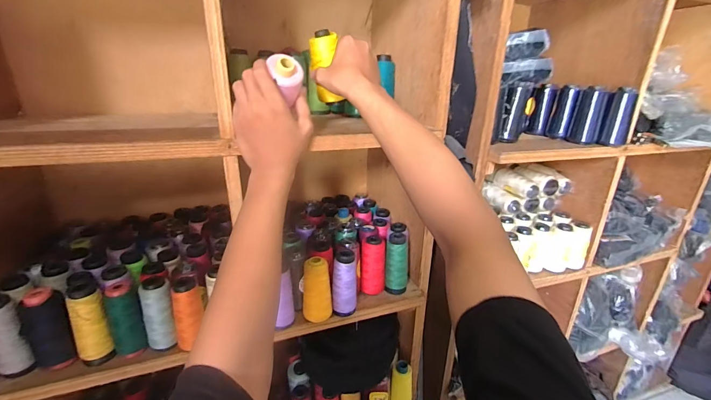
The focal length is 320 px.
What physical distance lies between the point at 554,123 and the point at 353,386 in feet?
2.35

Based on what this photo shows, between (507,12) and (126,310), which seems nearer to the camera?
(126,310)

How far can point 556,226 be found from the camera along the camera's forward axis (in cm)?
74.3

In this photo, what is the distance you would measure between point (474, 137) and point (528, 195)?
25.6 cm

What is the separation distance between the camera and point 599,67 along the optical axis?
72.1 cm

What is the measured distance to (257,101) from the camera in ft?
1.28

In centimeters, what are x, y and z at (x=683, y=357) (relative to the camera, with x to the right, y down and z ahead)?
(120.6, 58.1, 119.3)

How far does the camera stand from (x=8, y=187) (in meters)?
0.51

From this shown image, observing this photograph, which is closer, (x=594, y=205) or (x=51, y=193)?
(x=51, y=193)

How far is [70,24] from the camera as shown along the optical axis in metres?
0.57

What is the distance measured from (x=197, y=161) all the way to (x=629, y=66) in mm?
958

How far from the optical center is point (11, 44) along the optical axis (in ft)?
1.88

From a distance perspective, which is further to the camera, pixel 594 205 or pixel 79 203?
pixel 594 205

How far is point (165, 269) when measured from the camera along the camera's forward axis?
51.9cm

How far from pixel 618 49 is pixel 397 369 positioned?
823mm

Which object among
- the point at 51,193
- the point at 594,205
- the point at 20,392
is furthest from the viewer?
the point at 594,205

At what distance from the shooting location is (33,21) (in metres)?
0.56

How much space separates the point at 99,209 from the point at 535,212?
0.98 meters

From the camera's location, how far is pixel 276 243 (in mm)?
358

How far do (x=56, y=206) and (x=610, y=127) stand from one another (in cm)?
109.5

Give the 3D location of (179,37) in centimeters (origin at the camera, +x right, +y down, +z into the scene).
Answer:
(-35.4, -32.6, 65.2)

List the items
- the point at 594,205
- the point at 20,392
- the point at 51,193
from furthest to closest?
the point at 594,205
the point at 51,193
the point at 20,392

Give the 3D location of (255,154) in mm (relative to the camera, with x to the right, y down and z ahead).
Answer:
(-128, -59, 413)
